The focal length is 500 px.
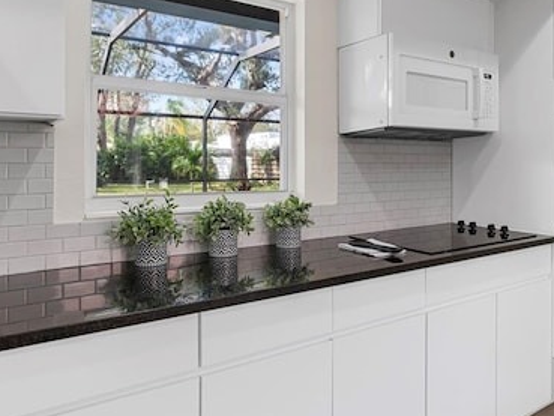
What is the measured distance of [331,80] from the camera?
2581mm

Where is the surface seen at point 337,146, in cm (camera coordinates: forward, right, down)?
(262, 32, -33)

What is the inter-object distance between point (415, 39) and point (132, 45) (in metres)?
1.29

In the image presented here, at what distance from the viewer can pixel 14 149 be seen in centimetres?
188

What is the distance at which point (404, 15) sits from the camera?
2.38 m

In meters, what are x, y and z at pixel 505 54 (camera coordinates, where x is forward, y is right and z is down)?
(2.75, 1.33, -0.89)

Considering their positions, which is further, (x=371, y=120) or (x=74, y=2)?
(x=371, y=120)

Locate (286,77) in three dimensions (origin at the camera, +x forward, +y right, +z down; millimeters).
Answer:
(2551, 51, -672)

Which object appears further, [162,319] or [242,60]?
[242,60]

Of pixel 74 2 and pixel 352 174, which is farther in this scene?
pixel 352 174

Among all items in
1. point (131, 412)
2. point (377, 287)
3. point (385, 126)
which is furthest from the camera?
point (385, 126)

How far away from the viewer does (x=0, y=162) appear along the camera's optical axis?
1.86 meters

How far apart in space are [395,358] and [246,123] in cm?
130

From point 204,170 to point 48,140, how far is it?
678mm

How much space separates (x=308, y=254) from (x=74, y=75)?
1.17 metres

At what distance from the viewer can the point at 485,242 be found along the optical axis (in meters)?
2.36

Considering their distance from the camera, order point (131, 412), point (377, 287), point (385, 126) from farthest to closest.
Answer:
1. point (385, 126)
2. point (377, 287)
3. point (131, 412)

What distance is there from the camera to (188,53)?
234 cm

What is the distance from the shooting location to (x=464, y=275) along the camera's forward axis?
214 cm

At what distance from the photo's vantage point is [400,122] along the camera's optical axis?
2283mm

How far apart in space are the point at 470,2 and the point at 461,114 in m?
0.68

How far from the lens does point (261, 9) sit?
8.21 feet

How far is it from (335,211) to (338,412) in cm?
109
